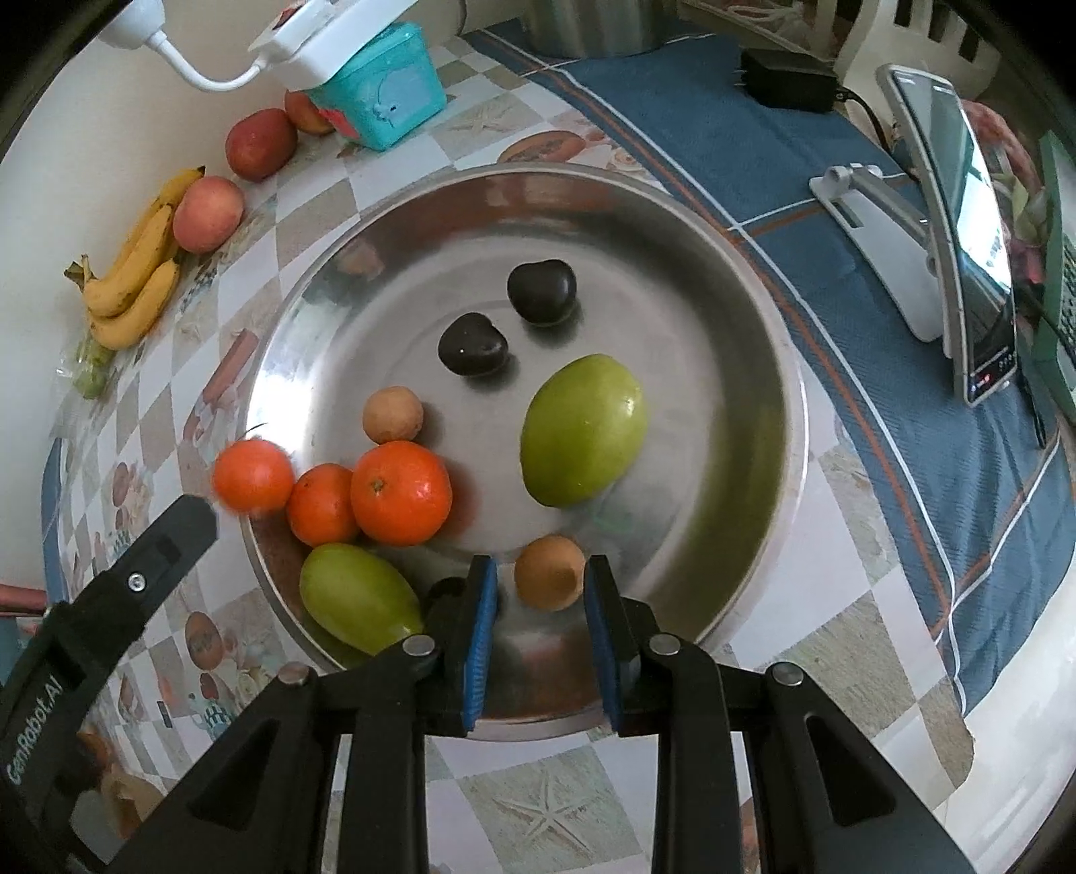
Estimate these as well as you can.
In physical terms, which is narrower: the small dark fruit at (543,286) or the green mango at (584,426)?

the small dark fruit

Toward the metal plate at (697,520), how far does the green mango at (584,426) need to go in each camera direction: left/right, up/down, forward/back?

0.044 meters right, 0.032 meters down and 0.017 meters forward

To drag the metal plate at (697,520) across to the small dark fruit at (543,286), does it go up or down in the image?

up

